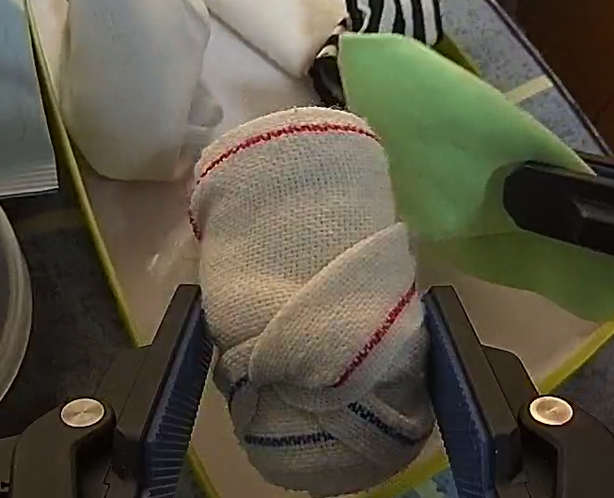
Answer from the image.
Prompt: Compute the depth of the spot at <536, 368> in camera coordinates. Tell me briefly.
Response: From where the picture was taken, the spot at <536, 368> is about 0.20 m away.

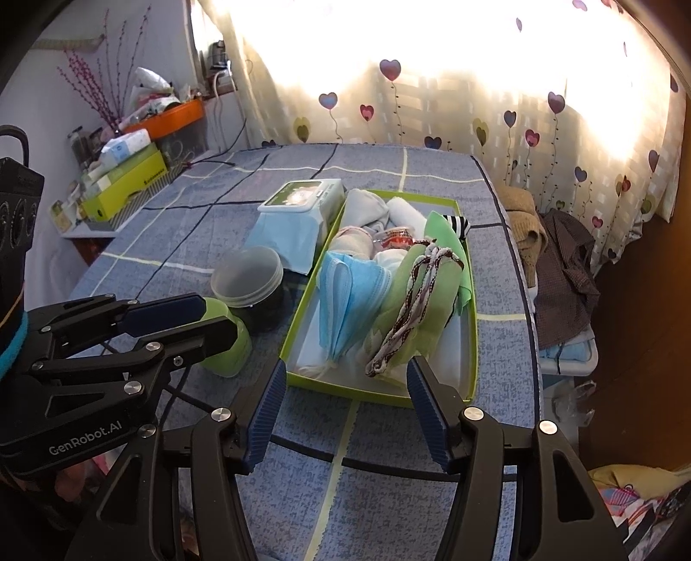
Prompt: Compute the depth of the spot at <162, 295> in camera coordinates. Tell me briefly.
Response: From where the picture was taken, the spot at <162, 295> is about 0.30 m away.

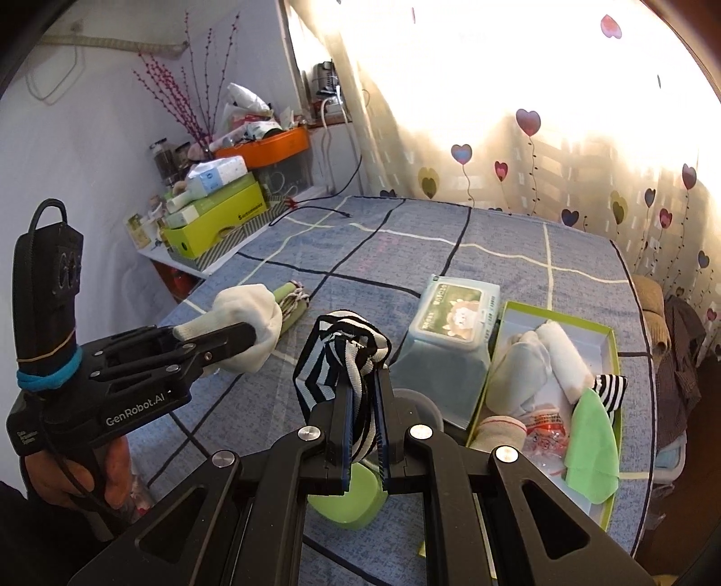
Prompt: Compute the depth of the spot at <475, 408> in camera coordinates. Tell me briefly.
Response: From where the picture was taken, the spot at <475, 408> is about 0.22 m away.

